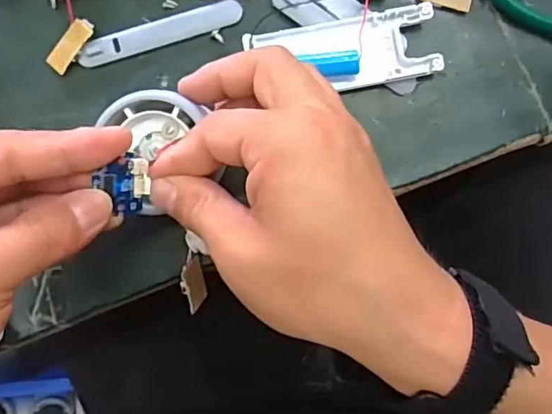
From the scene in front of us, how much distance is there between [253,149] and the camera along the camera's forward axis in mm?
211

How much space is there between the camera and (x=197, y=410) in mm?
489

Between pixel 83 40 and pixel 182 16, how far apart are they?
5.7 centimetres

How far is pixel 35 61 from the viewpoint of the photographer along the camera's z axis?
1.042ft

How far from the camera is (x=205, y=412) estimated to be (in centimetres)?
48.8

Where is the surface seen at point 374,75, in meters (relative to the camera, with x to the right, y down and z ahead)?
(0.056, -0.075, 0.296)

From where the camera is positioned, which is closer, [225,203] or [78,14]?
[225,203]

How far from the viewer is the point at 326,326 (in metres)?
0.211

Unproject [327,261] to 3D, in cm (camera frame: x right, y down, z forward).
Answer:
(2.0, 1.9, 20.3)

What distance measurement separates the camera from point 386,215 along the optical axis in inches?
8.47

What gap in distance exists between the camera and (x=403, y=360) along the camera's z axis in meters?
0.210

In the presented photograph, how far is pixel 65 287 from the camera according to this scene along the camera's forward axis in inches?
12.41

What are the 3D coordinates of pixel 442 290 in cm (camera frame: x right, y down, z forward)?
(6.8, 3.2, 22.0)

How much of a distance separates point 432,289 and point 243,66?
127 mm

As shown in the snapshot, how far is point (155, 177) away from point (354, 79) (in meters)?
0.123

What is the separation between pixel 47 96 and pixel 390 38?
0.648ft

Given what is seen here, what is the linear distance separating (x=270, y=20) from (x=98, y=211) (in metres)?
0.145

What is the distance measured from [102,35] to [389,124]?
0.559 ft

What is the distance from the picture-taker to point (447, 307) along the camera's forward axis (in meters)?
0.218
